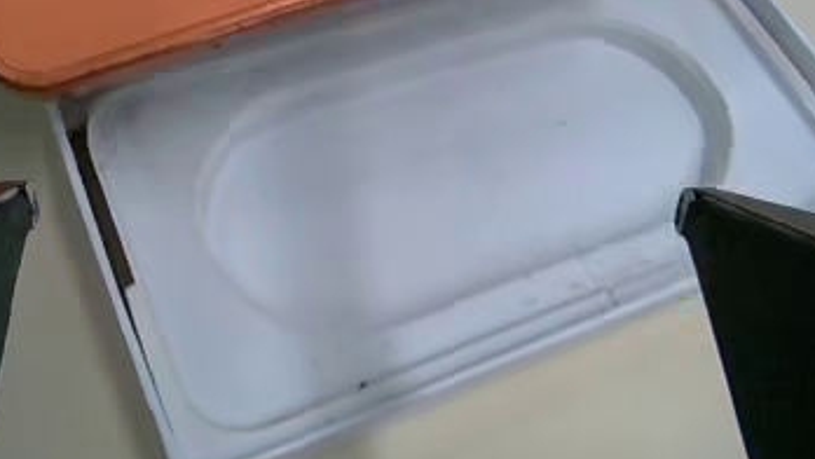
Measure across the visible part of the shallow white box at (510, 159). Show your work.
Actual size ≈ 17.9 cm
Edges: (114, 301), (813, 51)
Size in pixels = √((813 − 114)² + (301 − 51)²) = 742 px
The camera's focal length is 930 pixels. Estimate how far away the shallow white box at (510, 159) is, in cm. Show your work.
Depth = focal length × actual size / size in pixels = 930 × 17.9 / 742 = 22.4 cm
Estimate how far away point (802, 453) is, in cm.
7.7
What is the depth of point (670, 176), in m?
0.212
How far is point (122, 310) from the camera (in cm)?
19.6
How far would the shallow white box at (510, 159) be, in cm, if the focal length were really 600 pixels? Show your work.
Depth = focal length × actual size / size in pixels = 600 × 17.9 / 742 = 14.5 cm
